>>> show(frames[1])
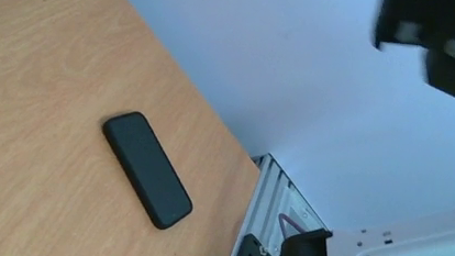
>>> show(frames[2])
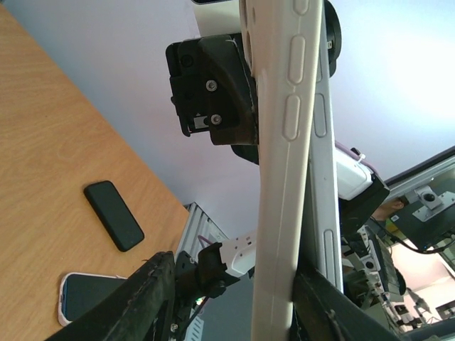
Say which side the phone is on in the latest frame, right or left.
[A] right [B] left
B
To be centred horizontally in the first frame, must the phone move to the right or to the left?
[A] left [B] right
B
